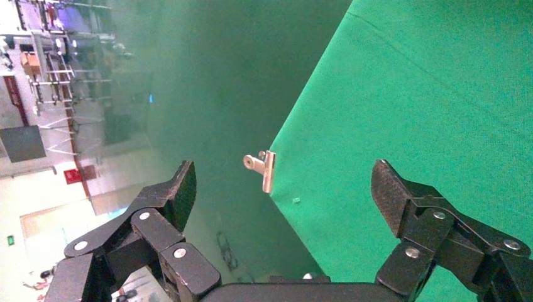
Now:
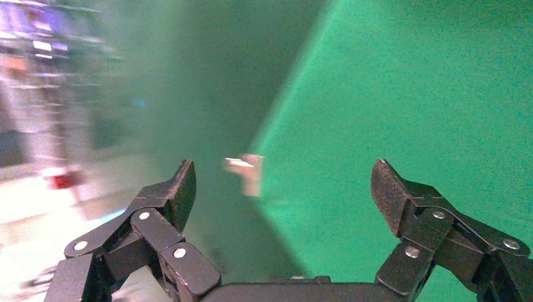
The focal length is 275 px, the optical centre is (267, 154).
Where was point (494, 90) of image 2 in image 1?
out of view
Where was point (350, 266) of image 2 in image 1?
hidden
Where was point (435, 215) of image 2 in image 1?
on the gripper
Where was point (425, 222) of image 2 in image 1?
on the gripper
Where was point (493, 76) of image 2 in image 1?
out of view
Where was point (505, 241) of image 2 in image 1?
on the gripper
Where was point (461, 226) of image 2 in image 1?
on the gripper
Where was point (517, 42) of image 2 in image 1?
out of view
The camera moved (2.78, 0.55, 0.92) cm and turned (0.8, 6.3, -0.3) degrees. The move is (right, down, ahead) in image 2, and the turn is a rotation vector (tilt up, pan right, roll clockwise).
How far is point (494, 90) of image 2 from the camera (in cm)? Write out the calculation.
In image 1: out of view, so can't triangulate
Depth by eye ≈ 18.6 cm
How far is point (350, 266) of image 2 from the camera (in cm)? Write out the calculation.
In image 1: hidden, so can't triangulate
Depth by eye ≈ 30.7 cm
